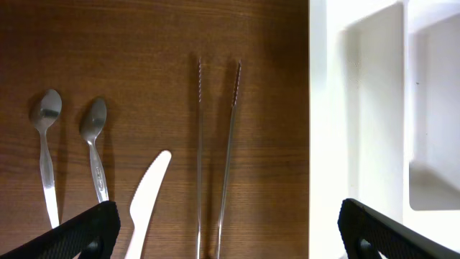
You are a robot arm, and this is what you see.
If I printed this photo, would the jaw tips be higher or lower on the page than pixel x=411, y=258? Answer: The jaw tips are higher in the photo.
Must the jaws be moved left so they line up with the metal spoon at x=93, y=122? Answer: yes
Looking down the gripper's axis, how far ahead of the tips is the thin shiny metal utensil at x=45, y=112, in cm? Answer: 14.2 cm ahead.
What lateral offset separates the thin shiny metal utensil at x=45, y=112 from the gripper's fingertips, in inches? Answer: 7.2 in to the left, more or less.
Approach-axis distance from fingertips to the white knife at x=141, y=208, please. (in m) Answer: Roughly 0.106 m.
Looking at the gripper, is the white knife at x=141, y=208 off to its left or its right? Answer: I'd say left.
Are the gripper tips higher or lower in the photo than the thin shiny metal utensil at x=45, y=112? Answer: The gripper tips are lower in the photo.
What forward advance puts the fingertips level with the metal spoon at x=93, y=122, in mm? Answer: I'd say 141 mm.
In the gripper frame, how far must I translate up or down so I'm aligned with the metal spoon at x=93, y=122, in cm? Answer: In the end effector's frame, the vertical correction needed to align with the metal spoon at x=93, y=122 is 2.4 cm down.
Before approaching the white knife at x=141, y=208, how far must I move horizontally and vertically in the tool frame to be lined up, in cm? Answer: Move the gripper 9.0 cm to the left and 10.4 cm down.
